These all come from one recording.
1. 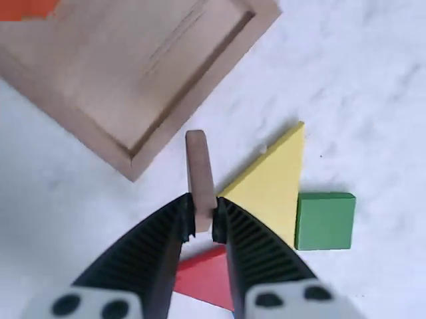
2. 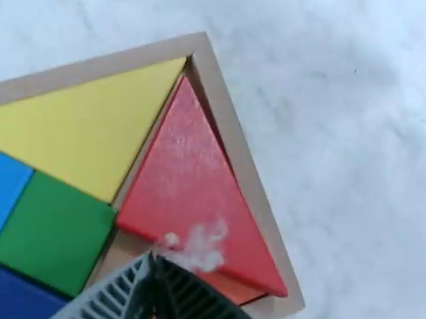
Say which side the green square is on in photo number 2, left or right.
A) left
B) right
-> A
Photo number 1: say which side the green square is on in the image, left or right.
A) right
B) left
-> A
